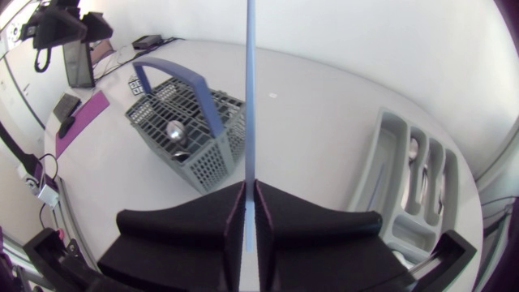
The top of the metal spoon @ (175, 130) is 147 millimeters above the table.
